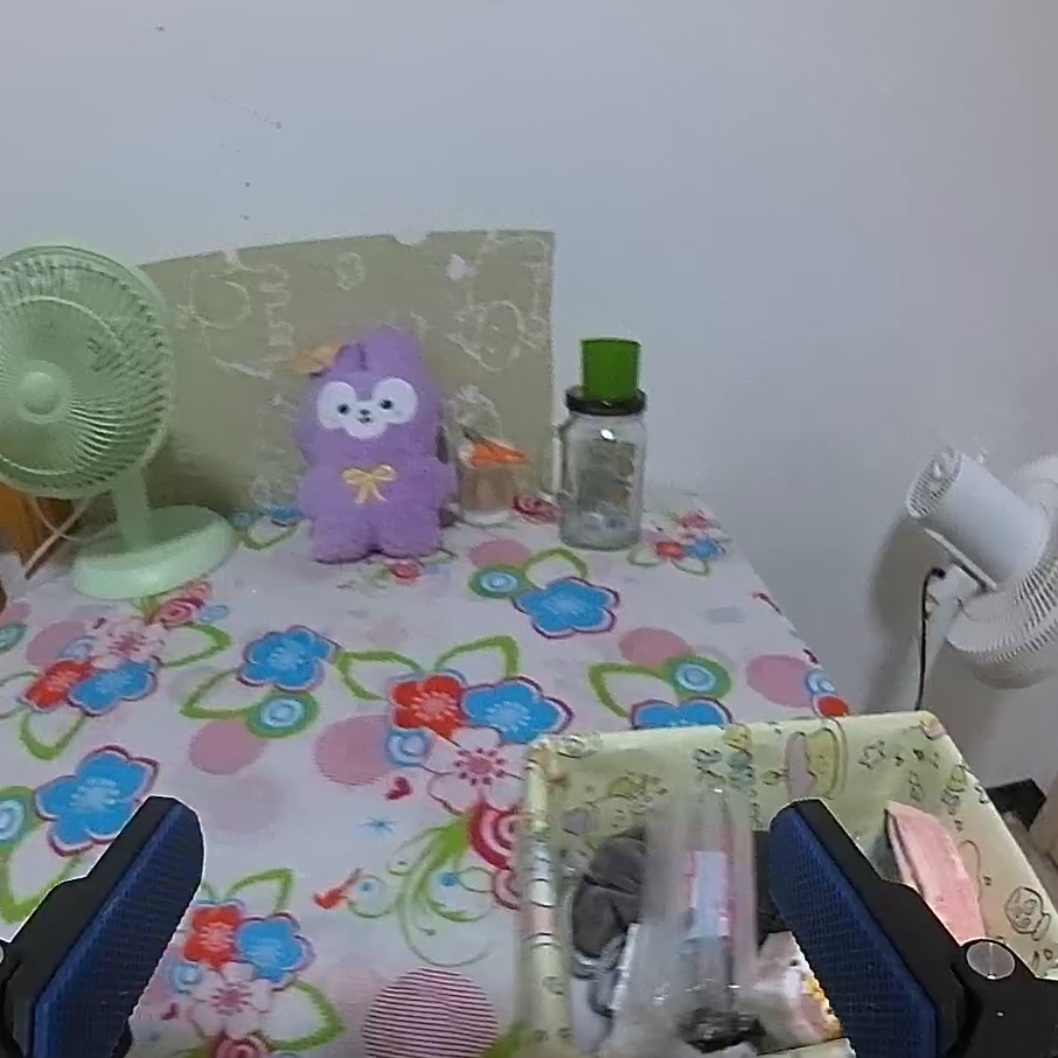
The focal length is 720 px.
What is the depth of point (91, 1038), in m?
0.068
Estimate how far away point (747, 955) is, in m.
0.218
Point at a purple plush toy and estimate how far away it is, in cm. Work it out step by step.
Location: (374, 487)
Opposite edges: (301, 448), (436, 440)
Size in the image = √((436 - 301)² + (448 - 440)²) = 135 px
Real size ≈ 12.5 cm
Depth = focal length · real size / size in the image = 720 · 12.5 / 135 = 66.7 cm
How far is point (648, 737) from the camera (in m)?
0.287
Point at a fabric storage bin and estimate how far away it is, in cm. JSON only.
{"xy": [594, 787], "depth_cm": 29.4}
